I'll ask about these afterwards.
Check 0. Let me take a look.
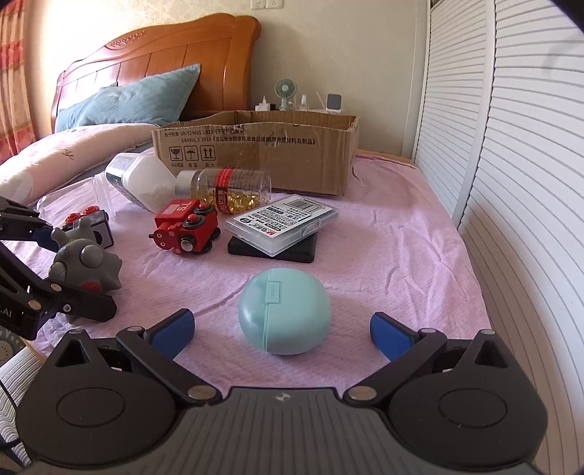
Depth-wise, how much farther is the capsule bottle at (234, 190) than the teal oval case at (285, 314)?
4.7 inches
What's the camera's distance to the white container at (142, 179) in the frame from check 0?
9.2 inches
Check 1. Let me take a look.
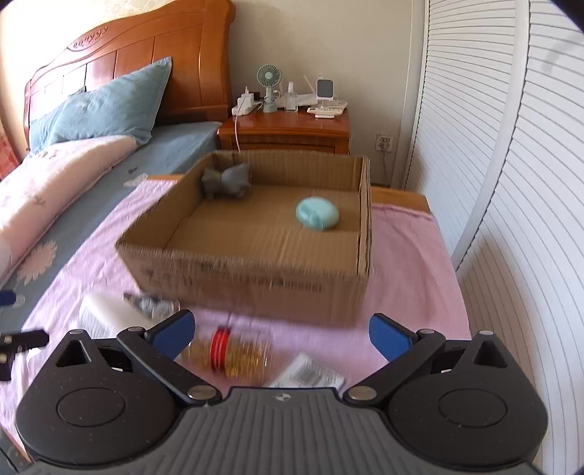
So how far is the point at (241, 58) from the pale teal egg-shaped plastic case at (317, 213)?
43.6 inches
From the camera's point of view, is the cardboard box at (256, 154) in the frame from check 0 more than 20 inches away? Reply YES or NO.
NO
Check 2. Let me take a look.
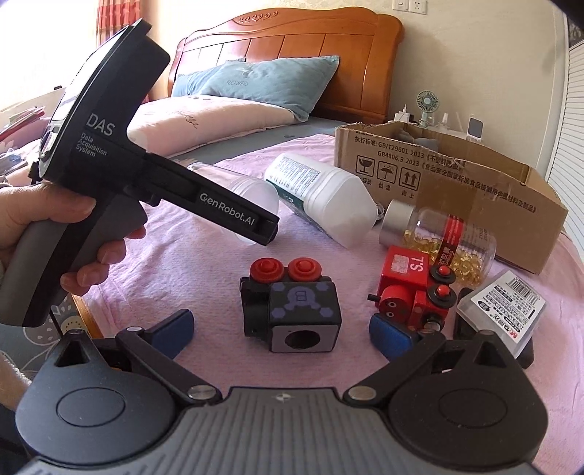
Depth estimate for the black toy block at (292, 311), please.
4.7 inches
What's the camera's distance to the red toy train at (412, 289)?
5.7 inches
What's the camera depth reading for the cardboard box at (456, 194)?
8.2 inches
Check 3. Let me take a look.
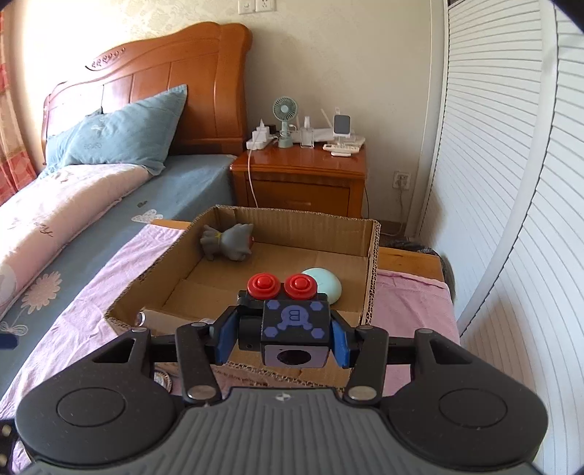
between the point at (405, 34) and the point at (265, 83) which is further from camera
The point at (265, 83)
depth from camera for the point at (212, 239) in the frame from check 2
8.9 inches
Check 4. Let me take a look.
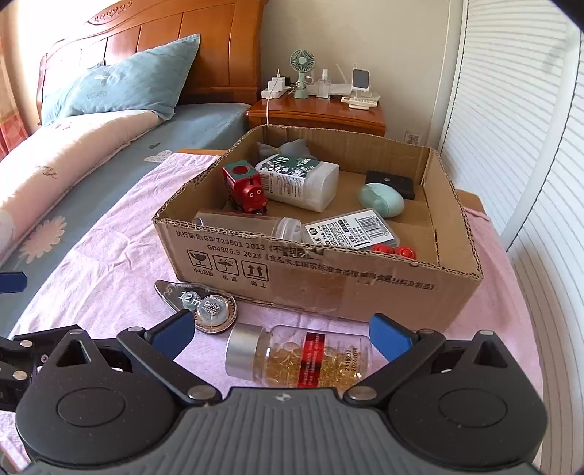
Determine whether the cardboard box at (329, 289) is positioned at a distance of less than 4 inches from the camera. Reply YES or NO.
NO
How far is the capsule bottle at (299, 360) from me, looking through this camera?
6.1 inches
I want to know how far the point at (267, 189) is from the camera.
11.7 inches
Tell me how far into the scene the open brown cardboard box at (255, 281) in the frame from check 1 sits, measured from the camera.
8.9 inches
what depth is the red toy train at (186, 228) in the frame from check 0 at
7.7 inches
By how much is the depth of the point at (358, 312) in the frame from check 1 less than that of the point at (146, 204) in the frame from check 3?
21.7 inches
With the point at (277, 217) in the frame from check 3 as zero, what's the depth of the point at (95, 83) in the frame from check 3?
27.3 inches
